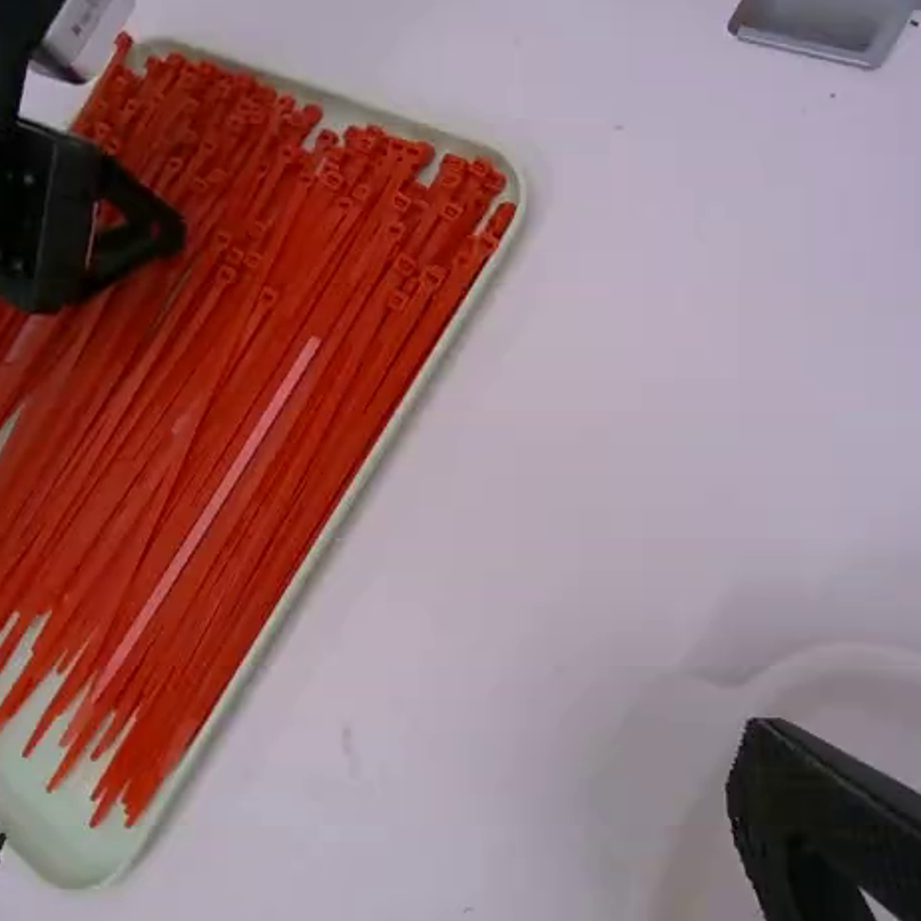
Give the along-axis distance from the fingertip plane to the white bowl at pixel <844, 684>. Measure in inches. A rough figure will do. 5 in.
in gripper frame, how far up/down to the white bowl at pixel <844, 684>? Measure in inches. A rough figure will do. Down 3 in.
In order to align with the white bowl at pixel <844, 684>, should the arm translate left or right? Right.
